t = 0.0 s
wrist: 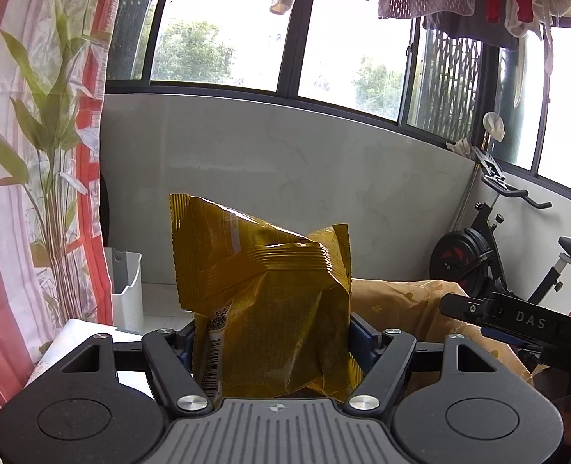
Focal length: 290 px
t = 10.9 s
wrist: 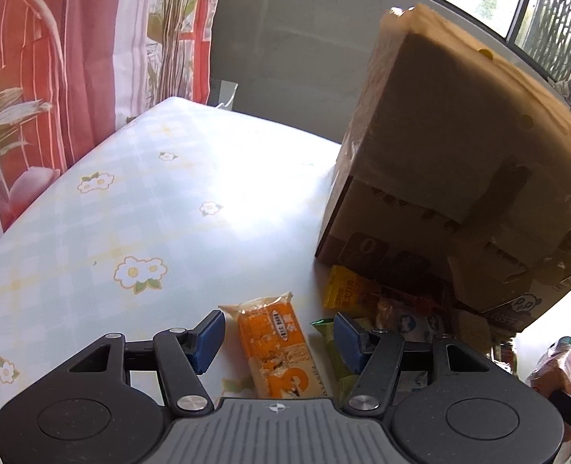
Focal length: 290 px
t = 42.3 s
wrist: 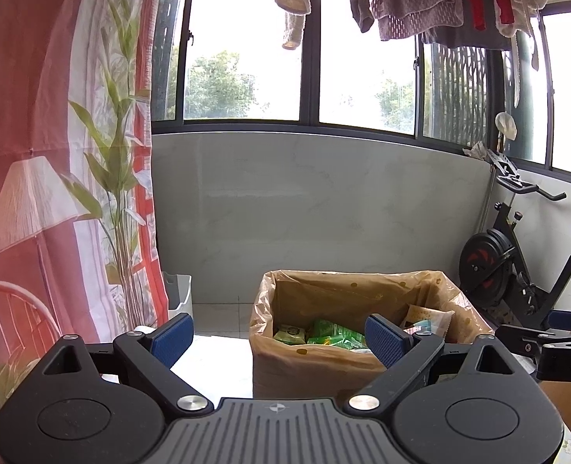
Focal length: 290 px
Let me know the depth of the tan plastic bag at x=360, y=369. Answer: roughly 0.27 m
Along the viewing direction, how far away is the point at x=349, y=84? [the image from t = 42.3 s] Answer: roughly 1.55 m
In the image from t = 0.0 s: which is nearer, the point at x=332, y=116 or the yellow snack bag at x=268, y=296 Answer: the yellow snack bag at x=268, y=296
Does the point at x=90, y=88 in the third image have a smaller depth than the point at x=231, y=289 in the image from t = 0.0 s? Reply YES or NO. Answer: NO
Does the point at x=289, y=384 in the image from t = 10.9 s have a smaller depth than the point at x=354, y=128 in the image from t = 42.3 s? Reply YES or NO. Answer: YES
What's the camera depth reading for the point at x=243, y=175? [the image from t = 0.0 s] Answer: roughly 1.37 m
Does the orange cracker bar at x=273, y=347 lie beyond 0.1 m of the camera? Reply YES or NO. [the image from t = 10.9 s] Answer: YES
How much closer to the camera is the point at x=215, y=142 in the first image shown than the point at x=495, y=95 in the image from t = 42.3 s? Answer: 0.35 m
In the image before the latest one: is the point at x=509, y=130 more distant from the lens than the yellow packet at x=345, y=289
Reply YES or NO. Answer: NO
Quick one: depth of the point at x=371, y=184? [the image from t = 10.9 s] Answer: roughly 0.20 m
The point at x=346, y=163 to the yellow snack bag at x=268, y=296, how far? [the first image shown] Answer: roughly 1.46 m
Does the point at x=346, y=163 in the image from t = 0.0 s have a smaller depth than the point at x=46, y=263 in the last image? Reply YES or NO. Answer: NO
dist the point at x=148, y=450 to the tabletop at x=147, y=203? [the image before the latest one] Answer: roughly 0.27 m
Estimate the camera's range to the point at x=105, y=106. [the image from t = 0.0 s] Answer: roughly 1.07 m
